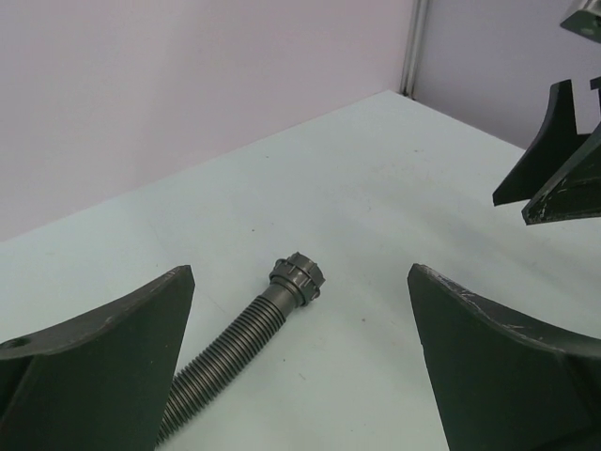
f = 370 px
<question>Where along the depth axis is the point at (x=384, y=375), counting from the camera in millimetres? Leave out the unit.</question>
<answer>409</answer>
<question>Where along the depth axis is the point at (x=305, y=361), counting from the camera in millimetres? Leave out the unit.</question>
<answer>422</answer>
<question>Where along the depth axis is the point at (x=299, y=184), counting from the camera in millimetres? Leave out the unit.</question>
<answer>668</answer>
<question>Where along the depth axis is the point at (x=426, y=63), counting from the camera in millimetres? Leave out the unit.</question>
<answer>891</answer>
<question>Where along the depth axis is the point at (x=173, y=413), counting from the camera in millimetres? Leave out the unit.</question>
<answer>349</answer>
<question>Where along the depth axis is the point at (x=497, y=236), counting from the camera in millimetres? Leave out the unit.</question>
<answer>565</answer>
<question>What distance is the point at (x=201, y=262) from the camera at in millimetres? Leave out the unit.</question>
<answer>533</answer>
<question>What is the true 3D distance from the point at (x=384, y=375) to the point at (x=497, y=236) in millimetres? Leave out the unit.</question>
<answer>302</answer>
